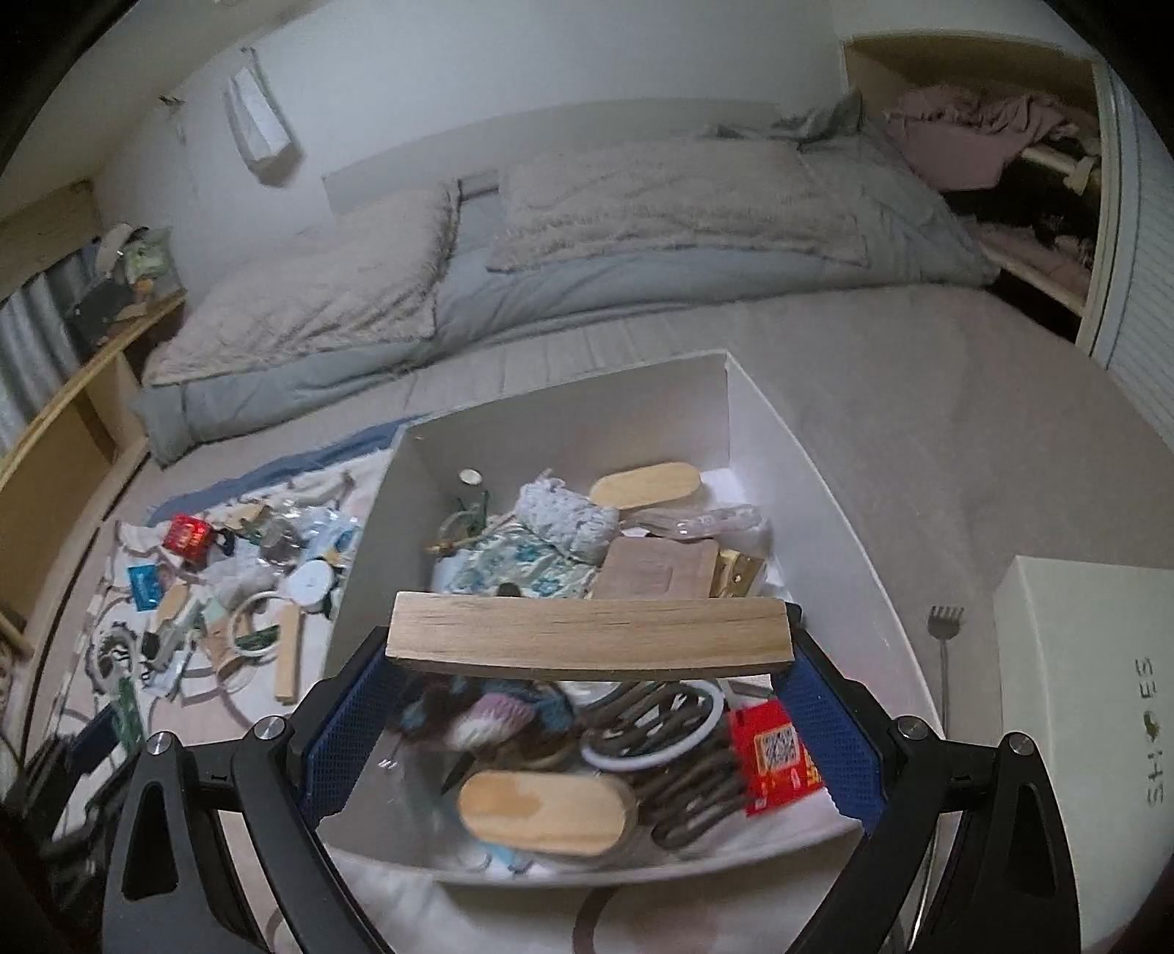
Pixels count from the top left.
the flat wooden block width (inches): 0.8
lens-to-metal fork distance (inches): 9.4
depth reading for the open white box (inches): 13.6
